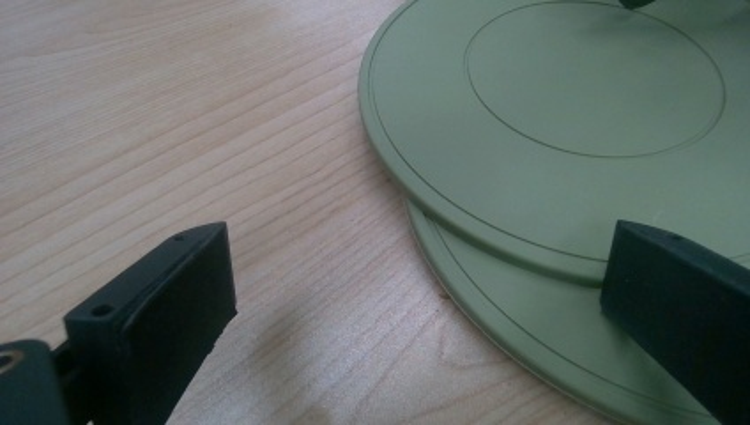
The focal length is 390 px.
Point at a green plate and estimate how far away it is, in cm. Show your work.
Position in the image: (538, 314)
Opposite edges: (529, 367), (580, 285)
Span in pixels = sqrt((580 - 529)^2 + (367 - 285)^2) = 97 px
Real span: about 2.4 cm
Distance from the camera = focal length * real span / span in pixels = 390 * 2.4 / 97 = 9.6 cm
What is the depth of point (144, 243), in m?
0.132
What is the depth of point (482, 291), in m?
0.105
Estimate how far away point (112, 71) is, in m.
0.184
